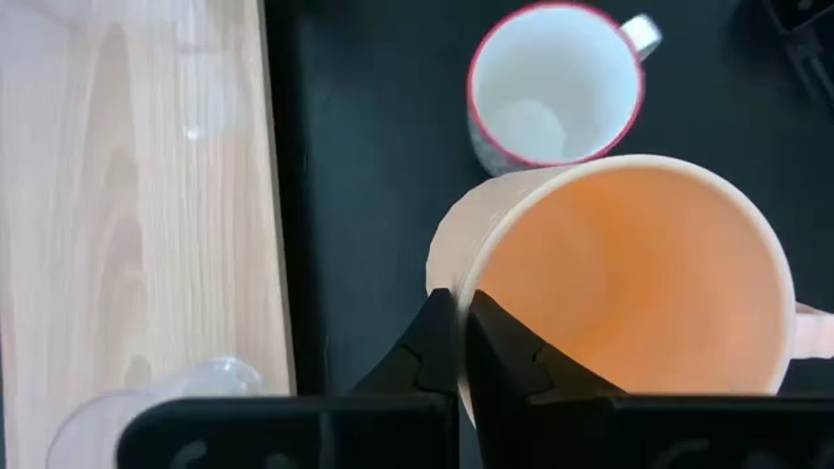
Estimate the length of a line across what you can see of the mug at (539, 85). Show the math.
Actual size: about 8.4 cm
Edges: (468, 97), (641, 69)
Size in the image = sqrt((641 - 468)^2 + (97 - 69)^2) = 175 px
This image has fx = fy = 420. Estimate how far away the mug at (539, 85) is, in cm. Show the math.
Distance from the camera = focal length * actual size / size in the image = 420 * 8.4 / 175 = 20.2 cm
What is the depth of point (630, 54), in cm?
20.1
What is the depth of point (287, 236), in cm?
32.1
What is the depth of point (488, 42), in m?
0.21
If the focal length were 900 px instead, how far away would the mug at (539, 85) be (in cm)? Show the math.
Distance from the camera = focal length * actual size / size in the image = 900 * 8.4 / 175 = 43.2 cm
